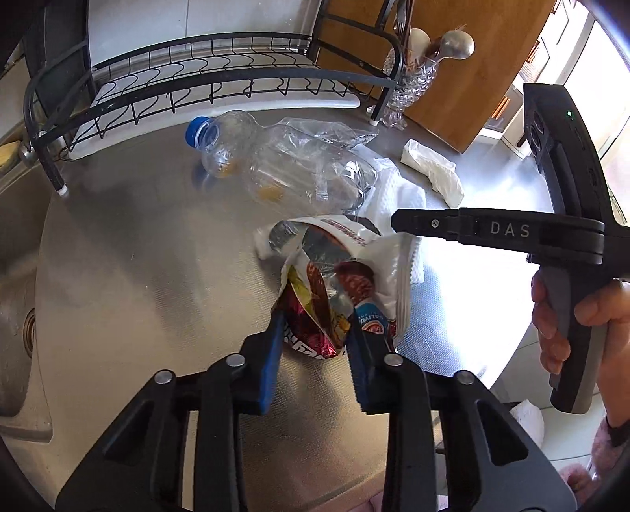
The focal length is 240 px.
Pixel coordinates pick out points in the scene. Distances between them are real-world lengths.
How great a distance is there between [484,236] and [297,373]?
0.123 meters

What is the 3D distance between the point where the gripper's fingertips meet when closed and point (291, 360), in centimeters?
3.2

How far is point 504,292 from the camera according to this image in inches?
8.13

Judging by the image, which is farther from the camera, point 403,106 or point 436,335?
point 403,106

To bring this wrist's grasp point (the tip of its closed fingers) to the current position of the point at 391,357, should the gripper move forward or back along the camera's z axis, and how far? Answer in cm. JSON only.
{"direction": "back", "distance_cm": 5.2}

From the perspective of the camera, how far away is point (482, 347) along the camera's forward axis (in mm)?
166

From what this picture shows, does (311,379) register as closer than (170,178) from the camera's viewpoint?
Yes

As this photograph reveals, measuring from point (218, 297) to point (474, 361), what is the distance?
8.09 inches

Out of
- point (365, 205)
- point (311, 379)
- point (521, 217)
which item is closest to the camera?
point (521, 217)

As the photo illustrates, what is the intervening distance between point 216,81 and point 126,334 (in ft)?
0.663

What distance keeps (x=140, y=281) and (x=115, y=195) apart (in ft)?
0.308

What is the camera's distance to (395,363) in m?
0.075

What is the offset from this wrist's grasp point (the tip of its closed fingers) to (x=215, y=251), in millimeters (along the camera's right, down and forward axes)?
(-68, -36, 25)

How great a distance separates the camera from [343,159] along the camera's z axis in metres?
0.149

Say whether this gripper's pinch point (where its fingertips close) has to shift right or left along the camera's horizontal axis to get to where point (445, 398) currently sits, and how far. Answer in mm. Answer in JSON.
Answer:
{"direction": "right", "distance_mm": 45}

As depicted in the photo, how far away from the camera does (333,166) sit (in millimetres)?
146

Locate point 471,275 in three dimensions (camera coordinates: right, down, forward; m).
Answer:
(0.154, 0.022, 0.203)

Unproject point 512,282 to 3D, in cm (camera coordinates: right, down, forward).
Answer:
(23.6, 3.4, 21.8)

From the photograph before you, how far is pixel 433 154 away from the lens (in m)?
0.257

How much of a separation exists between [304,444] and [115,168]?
280mm

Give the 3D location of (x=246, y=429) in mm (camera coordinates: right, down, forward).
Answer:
(-39, 98, 106)

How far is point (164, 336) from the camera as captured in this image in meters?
0.120

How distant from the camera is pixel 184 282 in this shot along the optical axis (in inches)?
5.50

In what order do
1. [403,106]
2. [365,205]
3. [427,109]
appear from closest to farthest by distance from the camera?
[365,205] < [403,106] < [427,109]

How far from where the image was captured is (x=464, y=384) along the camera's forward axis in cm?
6.1

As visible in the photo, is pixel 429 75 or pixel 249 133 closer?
pixel 249 133
